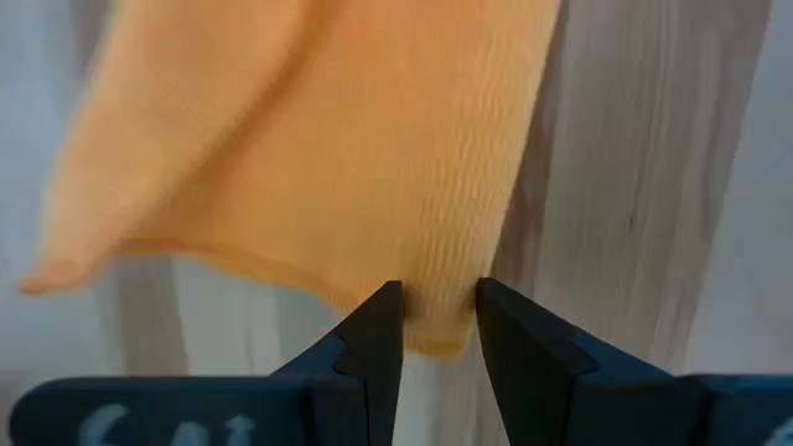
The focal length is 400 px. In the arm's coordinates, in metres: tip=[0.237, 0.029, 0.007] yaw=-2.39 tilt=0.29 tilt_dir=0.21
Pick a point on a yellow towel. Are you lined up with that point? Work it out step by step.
Yellow towel: at (293, 149)
Where the gripper would land: (440, 289)
Gap right in the picture ≈ -0.049 m
Gap up in the picture ≈ 0.040 m
Picture right, in the arm's axes = (cos(yaw), sin(yaw)) = (cos(-2.39), sin(-2.39)) = (-0.731, -0.683)
Picture up, in the arm's axes = (-sin(yaw), cos(yaw)) = (0.683, -0.731)
Move = gap right × picture right + gap up × picture up = -0.049 × (-0.731, -0.683) + 0.040 × (0.683, -0.731) = (0.063, 0.004) m
Goal = tip + move = (0.237, 0.029) + (0.063, 0.004) = (0.300, 0.033) m
Length of the move = √(0.063² + 0.004²) = 0.063 m
Lined up (within 0.02 m)? 0.063 ≥ 0.02, so no
